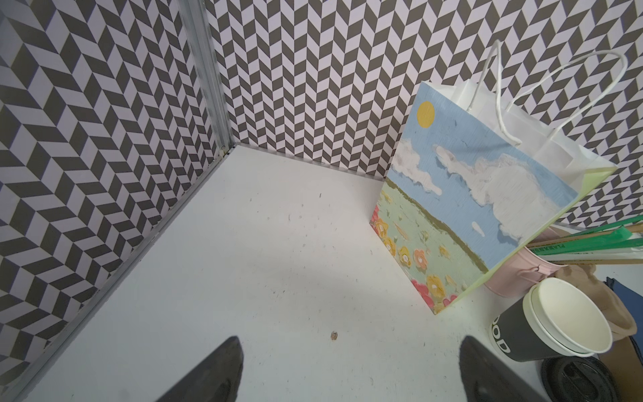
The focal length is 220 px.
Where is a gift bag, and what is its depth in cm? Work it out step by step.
Position in the image: (487, 175)
Edges: (444, 85), (557, 218)
Size in the image = sqrt((557 - 444)^2 + (218 - 85)^2) = 175 px
True size: about 20.3 cm
Distance = focal length * true size / size in the image = 220 * 20.3 / 175 = 25.5 cm
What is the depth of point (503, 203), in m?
0.245
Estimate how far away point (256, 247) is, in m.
0.409
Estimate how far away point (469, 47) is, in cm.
41.3
